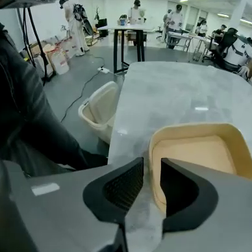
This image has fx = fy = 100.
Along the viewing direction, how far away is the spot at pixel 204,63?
roughly 64.3 in
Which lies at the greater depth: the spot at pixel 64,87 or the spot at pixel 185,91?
the spot at pixel 64,87
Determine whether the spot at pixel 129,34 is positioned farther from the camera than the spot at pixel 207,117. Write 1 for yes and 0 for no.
1
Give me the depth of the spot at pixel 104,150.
roughly 36.8 in
